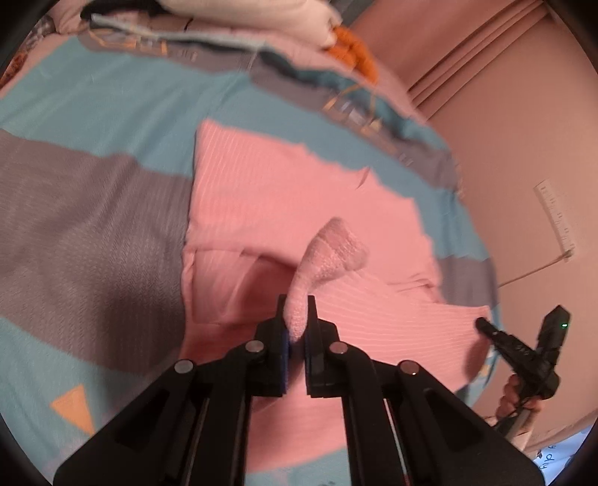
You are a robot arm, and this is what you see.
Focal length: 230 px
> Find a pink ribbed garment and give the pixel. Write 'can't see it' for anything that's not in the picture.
x=284, y=194
